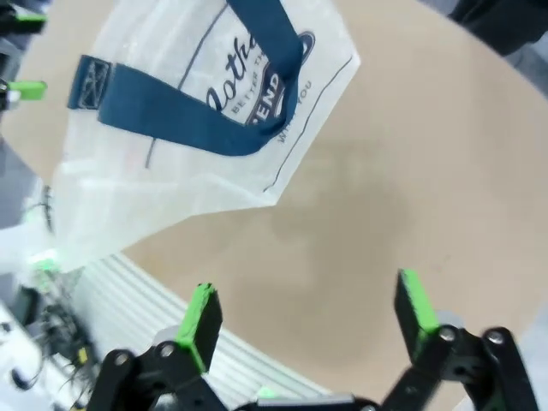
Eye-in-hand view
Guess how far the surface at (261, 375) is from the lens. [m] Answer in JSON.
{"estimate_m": 0.477}

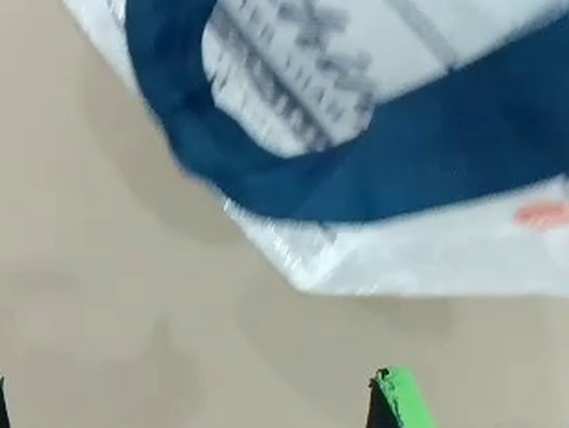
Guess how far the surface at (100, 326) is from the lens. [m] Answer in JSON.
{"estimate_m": 0.371}

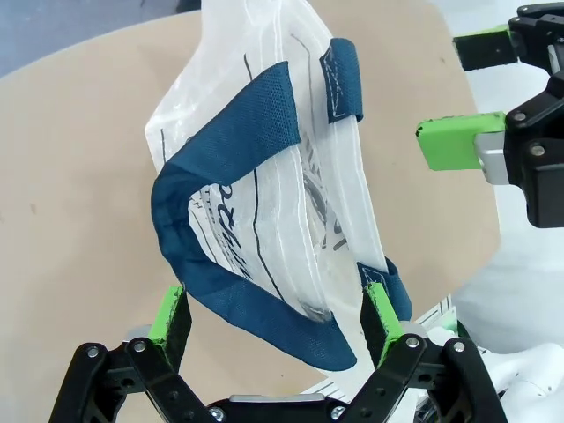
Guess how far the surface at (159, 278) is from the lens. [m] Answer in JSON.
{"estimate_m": 0.375}

